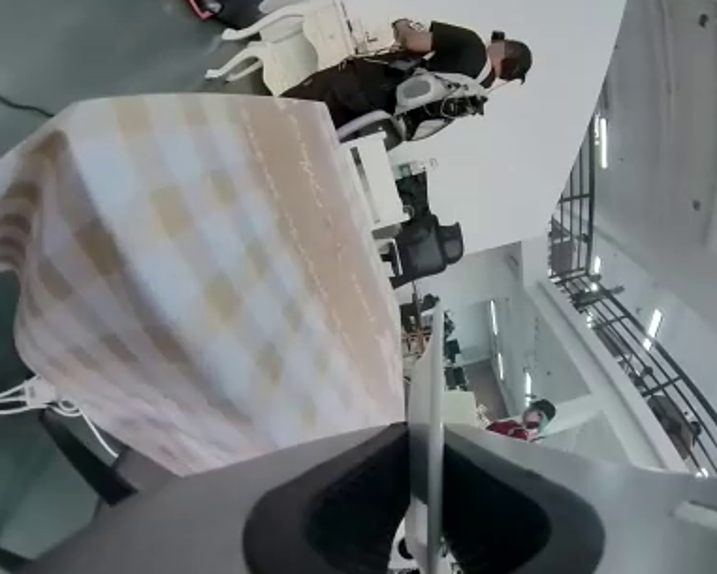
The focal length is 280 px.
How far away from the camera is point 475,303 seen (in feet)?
17.768

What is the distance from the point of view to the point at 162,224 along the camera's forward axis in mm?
162

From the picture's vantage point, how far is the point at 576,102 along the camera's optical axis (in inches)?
61.21

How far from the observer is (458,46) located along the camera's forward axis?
88.6cm

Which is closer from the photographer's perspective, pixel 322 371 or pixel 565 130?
pixel 322 371

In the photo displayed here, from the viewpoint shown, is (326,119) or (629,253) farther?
(629,253)

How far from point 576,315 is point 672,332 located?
9.200 ft

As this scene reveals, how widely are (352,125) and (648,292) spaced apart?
6.416 m

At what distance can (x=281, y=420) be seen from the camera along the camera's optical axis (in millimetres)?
225

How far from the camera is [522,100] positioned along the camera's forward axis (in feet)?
5.319

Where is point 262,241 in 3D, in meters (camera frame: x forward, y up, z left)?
(0.271, 0.042, 0.092)

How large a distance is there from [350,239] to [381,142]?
21.07 inches

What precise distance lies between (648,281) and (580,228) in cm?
235.6

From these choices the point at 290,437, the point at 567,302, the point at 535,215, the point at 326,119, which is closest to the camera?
the point at 290,437

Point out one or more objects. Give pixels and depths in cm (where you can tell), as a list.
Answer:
- plate (424, 377)
- table (191, 281): 17.6 cm

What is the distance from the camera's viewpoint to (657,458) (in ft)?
4.941

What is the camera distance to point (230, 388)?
18.8 centimetres

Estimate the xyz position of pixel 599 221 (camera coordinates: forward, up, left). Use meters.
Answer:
(5.287, 1.665, -5.768)
